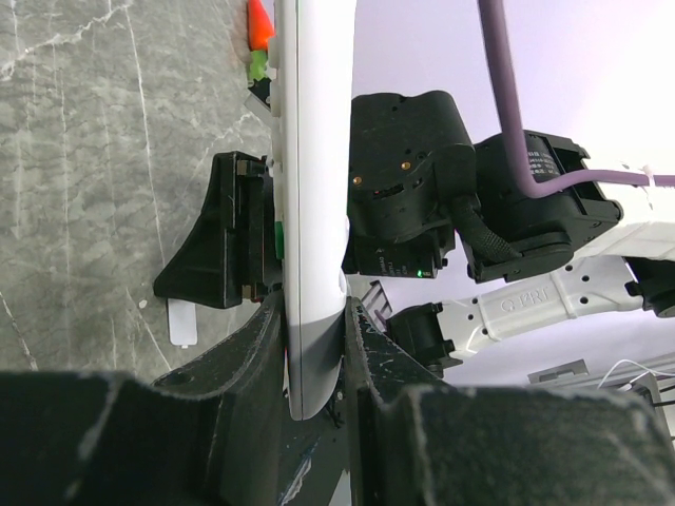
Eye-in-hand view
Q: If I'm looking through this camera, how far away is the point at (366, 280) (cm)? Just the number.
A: 77.0
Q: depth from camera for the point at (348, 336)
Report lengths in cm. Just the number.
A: 10.8
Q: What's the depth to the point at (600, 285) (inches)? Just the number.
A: 15.7
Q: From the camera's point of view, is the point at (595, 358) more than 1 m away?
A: no
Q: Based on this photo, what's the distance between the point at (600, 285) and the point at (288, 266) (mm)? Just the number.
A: 395
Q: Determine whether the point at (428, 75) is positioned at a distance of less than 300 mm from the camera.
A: no
